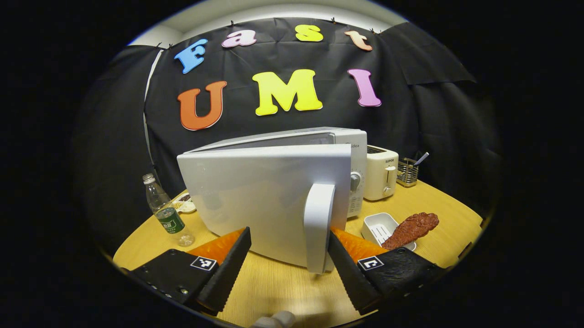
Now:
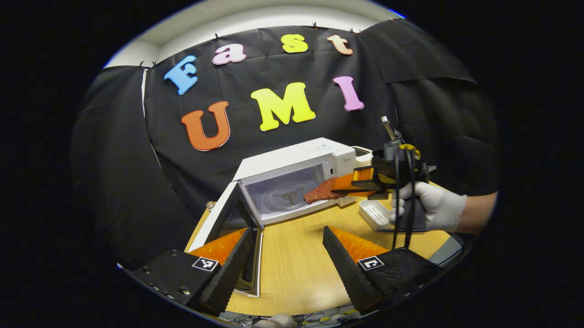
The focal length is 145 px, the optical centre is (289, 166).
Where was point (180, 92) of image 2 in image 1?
[185, 71]
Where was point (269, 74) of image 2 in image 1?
[276, 59]
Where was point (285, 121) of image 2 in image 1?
[286, 107]
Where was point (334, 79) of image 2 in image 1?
[348, 71]
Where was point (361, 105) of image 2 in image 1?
[378, 103]
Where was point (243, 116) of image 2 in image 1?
[239, 98]
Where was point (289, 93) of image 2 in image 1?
[295, 78]
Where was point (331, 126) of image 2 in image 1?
[340, 120]
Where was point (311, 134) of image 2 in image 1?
[314, 124]
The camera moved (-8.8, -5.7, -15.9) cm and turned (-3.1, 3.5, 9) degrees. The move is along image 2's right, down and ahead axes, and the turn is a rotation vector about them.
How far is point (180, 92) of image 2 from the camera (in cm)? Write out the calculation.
In image 1: (185, 71)
Lens distortion: too large to triangulate
Depth by eye ≈ 59.7 cm
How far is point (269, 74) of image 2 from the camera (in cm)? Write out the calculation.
In image 1: (276, 59)
Lens distortion: too large to triangulate
Depth by eye ≈ 70.7 cm
